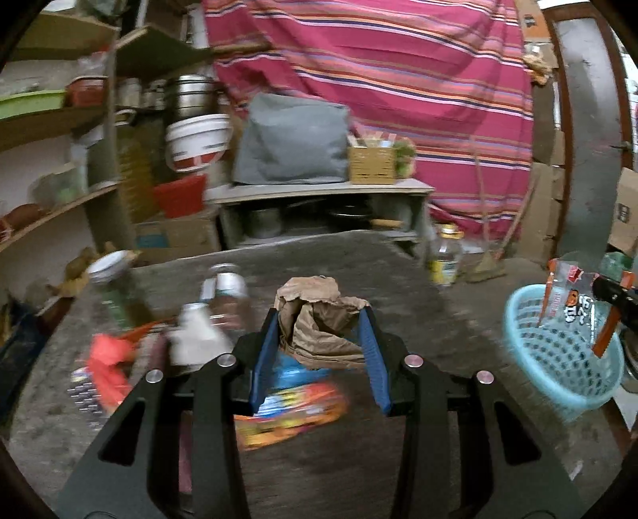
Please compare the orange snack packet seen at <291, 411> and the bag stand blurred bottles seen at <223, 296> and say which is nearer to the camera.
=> the orange snack packet
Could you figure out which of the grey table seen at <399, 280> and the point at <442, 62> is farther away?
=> the point at <442, 62>
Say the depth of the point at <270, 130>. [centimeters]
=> 80.7 centimeters
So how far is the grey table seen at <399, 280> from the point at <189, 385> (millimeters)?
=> 346 millimeters
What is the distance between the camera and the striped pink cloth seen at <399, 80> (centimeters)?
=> 93.5 centimeters
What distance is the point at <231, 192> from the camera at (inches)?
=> 35.3 inches
